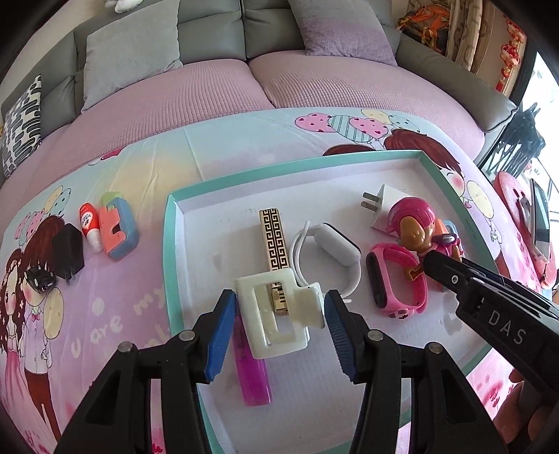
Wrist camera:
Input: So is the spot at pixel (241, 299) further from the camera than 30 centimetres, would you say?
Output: Nope
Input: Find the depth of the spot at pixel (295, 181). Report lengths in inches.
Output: I'd estimate 8.0 inches.
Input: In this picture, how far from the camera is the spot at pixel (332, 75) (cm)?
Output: It's about 38.9 centimetres away.
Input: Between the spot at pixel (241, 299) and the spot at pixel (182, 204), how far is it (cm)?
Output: Close to 11.6 centimetres.
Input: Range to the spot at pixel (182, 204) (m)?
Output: Estimated at 0.183 metres.
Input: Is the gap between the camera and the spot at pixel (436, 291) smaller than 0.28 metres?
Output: Yep
